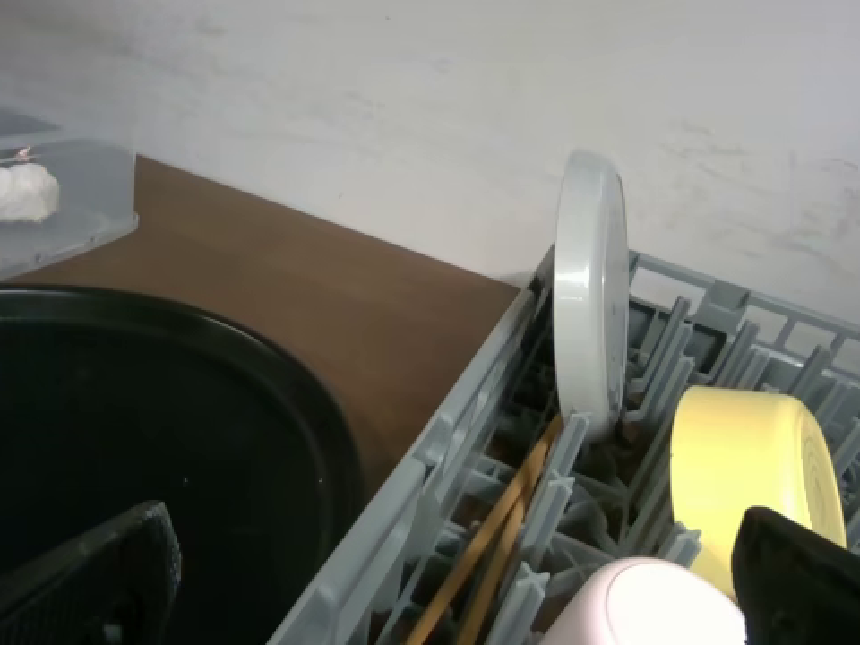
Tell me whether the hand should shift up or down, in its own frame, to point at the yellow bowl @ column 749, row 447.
down
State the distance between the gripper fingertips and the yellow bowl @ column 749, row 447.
approximately 20.9 cm
